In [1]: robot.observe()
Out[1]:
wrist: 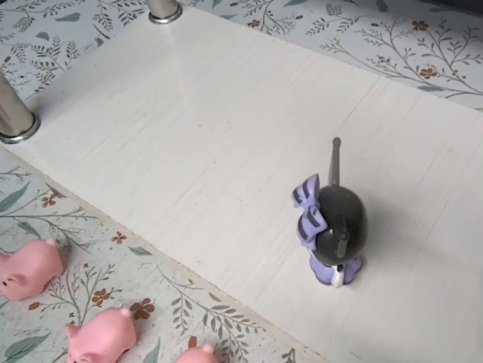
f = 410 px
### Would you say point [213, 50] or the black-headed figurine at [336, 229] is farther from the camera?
It's point [213, 50].

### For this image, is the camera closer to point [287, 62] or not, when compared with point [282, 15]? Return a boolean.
True

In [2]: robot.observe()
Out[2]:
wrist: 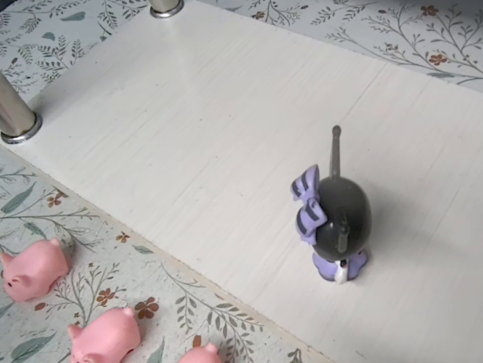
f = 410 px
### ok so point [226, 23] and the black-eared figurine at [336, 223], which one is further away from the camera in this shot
Point [226, 23] is farther.

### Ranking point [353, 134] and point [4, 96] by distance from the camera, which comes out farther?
Point [4, 96].

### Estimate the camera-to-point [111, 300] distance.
Roughly 31.9 cm from the viewpoint.

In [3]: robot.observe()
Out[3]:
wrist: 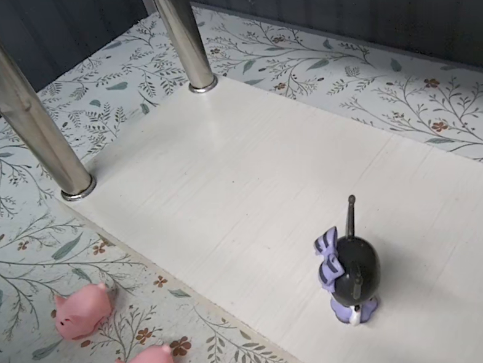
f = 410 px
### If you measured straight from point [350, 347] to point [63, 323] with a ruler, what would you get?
~24.1 cm

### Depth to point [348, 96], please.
Its depth is about 50.1 cm.

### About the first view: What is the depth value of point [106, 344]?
27.5 cm, roughly.

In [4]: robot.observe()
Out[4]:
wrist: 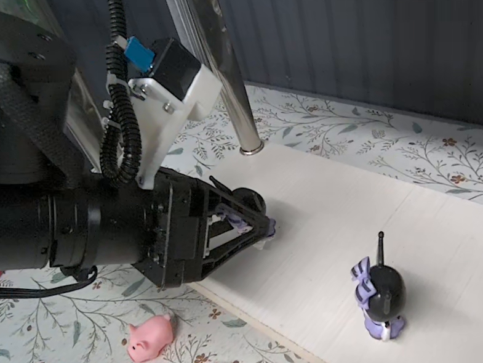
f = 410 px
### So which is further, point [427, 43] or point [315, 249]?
Point [427, 43].

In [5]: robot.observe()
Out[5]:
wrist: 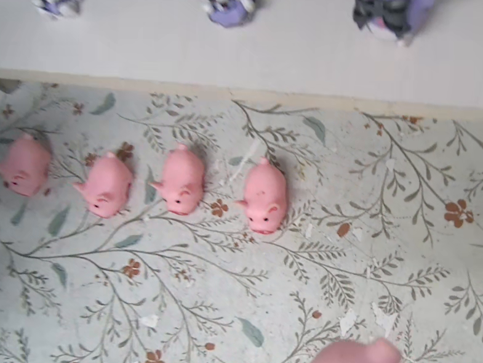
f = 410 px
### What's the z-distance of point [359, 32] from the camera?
Close to 25.3 cm.

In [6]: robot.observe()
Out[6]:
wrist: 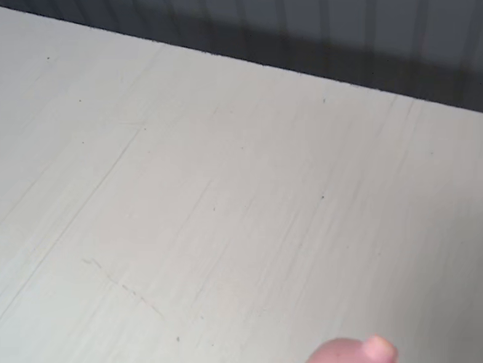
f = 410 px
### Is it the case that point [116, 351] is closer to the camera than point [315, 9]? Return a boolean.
True

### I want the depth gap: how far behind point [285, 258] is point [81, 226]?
Point [81, 226] sits 3.8 cm further back.

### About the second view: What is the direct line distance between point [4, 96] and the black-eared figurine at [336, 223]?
roughly 26.4 cm

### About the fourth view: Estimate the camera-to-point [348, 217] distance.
Looks like 38.6 cm.

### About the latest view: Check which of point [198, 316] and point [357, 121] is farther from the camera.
The more distant is point [357, 121].

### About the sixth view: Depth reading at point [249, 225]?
Estimated at 19.4 cm.

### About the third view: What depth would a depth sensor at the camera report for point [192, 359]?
32.4 cm, roughly.

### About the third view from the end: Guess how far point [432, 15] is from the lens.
55.2 cm from the camera.

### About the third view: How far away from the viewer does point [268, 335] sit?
Roughly 24.9 cm from the viewpoint.

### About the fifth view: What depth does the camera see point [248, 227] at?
It's about 32.3 cm away.

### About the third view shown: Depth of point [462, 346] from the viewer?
Its depth is about 20.9 cm.

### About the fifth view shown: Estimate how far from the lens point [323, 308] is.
I'd estimate 28.2 cm.

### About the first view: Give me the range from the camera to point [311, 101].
Looks like 31.3 cm.

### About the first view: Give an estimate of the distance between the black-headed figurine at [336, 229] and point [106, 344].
My estimate is 17.8 cm.

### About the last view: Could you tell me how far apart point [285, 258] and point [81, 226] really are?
approx 10.3 cm

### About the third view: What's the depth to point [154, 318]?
The camera is 36.0 cm from point [154, 318].

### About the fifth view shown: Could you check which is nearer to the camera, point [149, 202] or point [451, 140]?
I'd say point [451, 140].

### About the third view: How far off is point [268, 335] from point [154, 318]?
14.3 cm

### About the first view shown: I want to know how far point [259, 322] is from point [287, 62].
~20.2 cm

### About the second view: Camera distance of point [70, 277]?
Somewhere near 34.1 cm.

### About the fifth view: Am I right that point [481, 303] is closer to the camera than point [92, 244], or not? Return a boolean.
True

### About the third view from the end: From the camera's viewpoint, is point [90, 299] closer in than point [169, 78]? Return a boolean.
False

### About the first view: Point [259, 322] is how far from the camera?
Looks like 22.7 cm.

